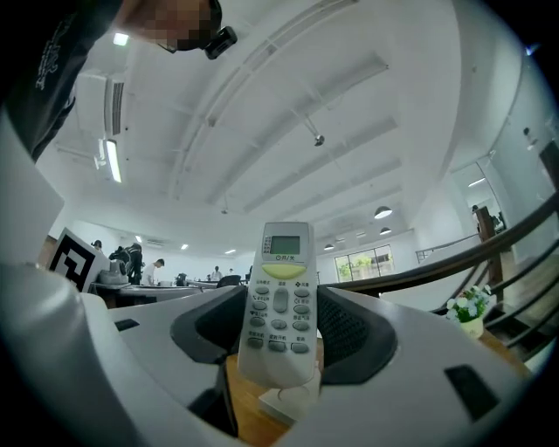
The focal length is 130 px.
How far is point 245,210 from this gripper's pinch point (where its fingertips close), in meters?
5.289

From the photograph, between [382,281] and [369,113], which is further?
[369,113]

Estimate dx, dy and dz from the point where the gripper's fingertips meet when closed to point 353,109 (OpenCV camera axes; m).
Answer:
(1.464, -2.305, 1.832)

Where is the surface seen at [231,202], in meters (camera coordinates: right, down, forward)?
(-1.765, -0.733, 4.682)

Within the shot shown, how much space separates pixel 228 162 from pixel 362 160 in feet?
11.781

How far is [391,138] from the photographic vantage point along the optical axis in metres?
2.392

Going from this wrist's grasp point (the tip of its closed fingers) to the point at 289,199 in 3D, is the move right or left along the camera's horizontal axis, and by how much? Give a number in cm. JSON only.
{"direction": "right", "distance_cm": 36.6}

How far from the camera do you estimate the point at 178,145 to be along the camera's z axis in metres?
2.114

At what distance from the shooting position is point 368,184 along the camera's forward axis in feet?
12.824

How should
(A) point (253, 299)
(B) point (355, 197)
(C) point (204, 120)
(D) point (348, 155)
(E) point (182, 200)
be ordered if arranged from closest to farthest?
(A) point (253, 299)
(C) point (204, 120)
(D) point (348, 155)
(E) point (182, 200)
(B) point (355, 197)

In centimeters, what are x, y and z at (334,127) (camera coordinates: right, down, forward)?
(116.2, -205.6, 235.2)

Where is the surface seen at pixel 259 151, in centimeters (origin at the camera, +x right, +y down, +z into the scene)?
(-44.3, -158.9, 271.2)

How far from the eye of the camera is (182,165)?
2433 millimetres

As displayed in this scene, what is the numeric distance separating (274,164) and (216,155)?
1.463 metres

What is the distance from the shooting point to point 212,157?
2.698 m

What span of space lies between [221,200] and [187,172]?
1.624 m

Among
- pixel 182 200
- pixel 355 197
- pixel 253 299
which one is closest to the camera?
pixel 253 299

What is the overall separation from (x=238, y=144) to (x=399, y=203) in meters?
6.662

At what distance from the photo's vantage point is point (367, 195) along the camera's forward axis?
4.594 metres

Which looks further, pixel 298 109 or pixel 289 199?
pixel 289 199

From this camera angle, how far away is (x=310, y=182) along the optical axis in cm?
399.5

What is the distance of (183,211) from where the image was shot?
410.3cm

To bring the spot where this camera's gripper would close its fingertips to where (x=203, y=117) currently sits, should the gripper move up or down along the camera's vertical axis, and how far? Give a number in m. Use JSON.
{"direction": "up", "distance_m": 1.785}

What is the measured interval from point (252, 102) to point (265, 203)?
3.320m

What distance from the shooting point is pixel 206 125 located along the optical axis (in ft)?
5.824
